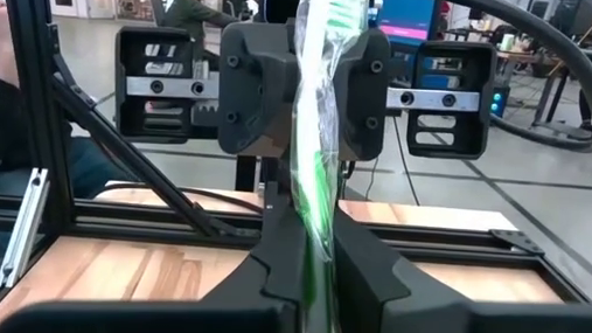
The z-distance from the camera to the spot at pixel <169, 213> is 0.595m.
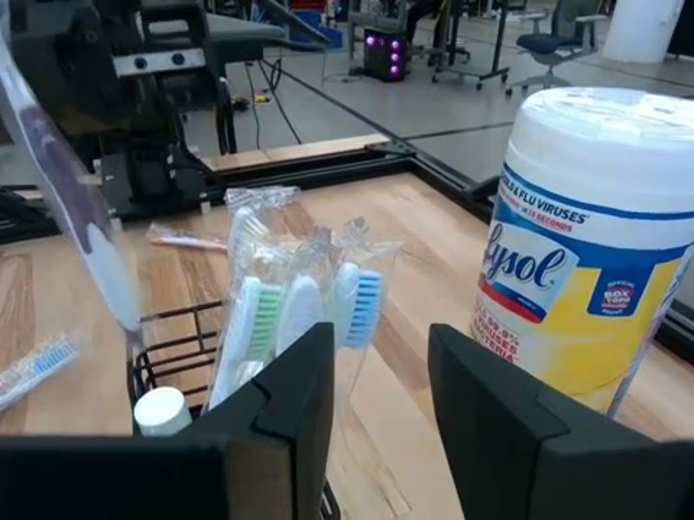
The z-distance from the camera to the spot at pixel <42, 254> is 0.504m.
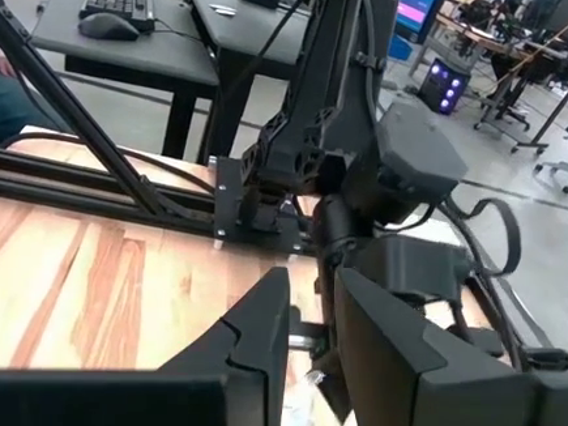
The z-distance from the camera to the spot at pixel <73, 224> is 0.512m.
